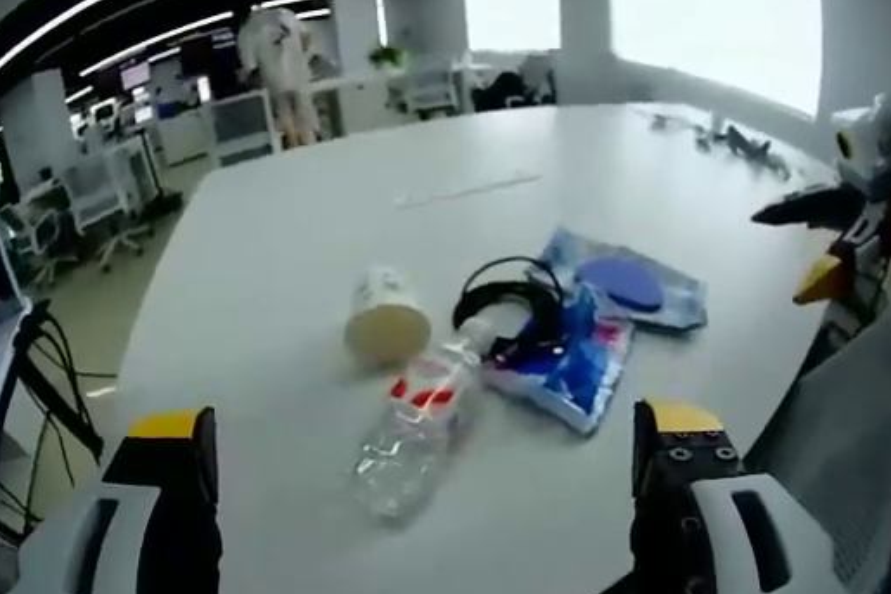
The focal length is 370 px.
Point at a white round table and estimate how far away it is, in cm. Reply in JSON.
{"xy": [308, 191], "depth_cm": 73.1}
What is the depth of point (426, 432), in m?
0.217
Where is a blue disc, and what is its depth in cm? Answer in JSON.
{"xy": [628, 286], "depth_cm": 36.3}
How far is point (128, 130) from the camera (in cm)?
247.3
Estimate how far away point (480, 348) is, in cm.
29.9
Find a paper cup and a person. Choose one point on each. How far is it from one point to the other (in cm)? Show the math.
Paper cup: at (386, 317), depth ≈ 30.7 cm
Person: at (277, 71), depth ≈ 224.9 cm
Gap in the image plane ≈ 164.5 cm
Depth gap = 224.9 − 30.7 = 194.2 cm
Total distance = √(gap in the image plane² + depth gap²) = √(164.5² + 194.2²) = 254.5 cm
